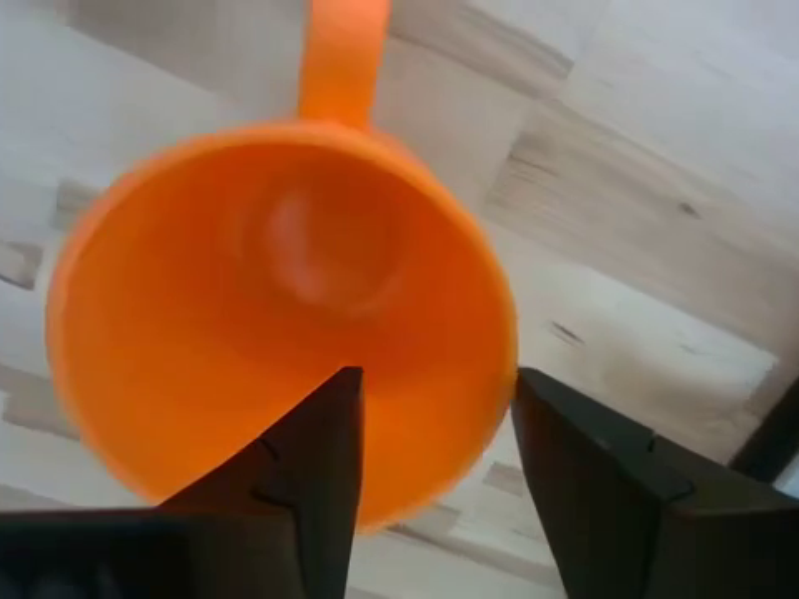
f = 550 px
**Question:** If a ripple spread out evenly in all directions from the camera, which object would it pass second, the bright orange mug at (278,258) or the handle at (345,65)?
**Answer:** the bright orange mug

**Question:** If the image is split into two equal columns numbered 0 and 1 from the right, which holds the bright orange mug at (278,258), column 1 or column 0?
**Answer:** column 1

